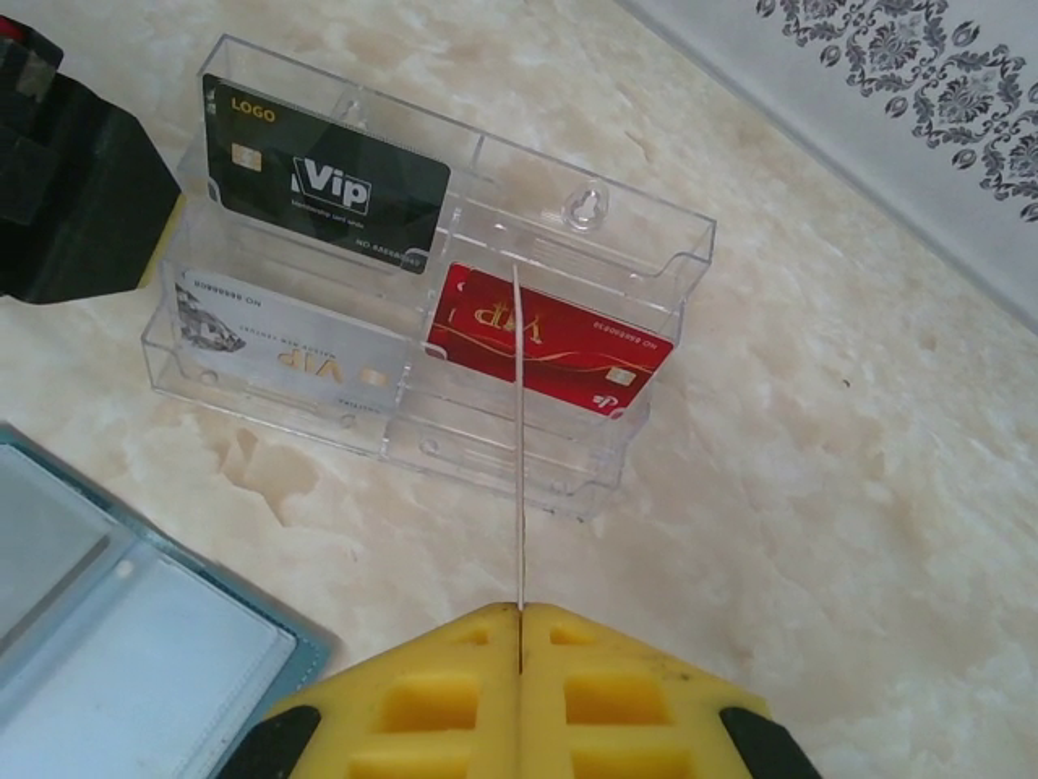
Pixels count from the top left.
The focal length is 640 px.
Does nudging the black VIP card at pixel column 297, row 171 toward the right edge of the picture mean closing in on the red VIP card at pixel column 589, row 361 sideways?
yes
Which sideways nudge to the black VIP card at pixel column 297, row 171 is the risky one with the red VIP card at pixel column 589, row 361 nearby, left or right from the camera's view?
right
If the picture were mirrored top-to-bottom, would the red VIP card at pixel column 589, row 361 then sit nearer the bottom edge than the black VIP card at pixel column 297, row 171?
no
